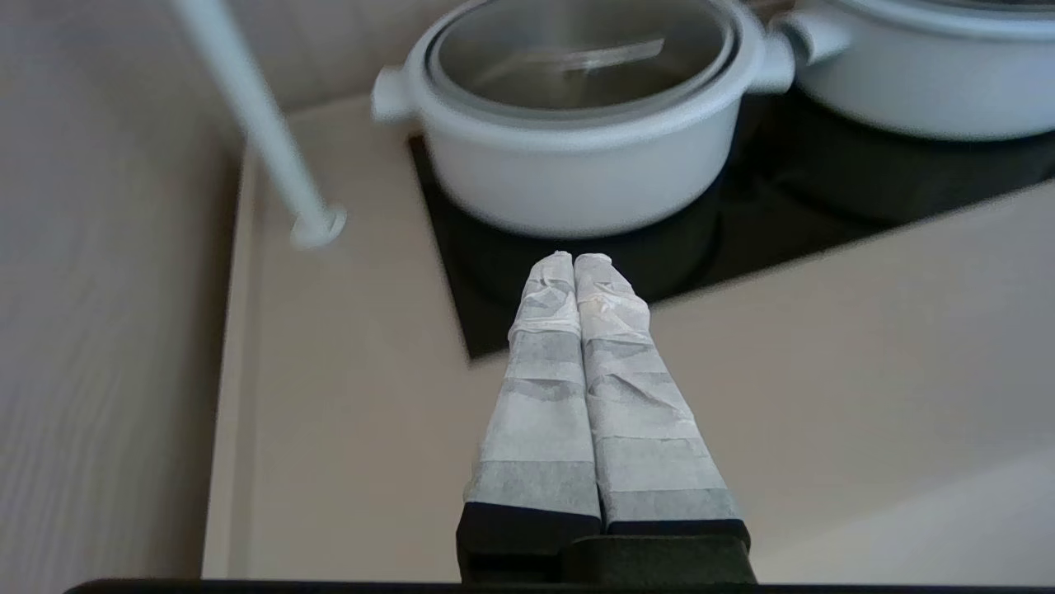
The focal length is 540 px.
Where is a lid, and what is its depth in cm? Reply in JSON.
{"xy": [532, 58], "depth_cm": 65.8}
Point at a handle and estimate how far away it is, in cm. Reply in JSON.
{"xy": [390, 97], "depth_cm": 52.6}
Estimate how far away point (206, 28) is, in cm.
38.5
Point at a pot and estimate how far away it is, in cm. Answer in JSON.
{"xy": [562, 167], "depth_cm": 43.9}
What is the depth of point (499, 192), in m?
0.479
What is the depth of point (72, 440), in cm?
31.8
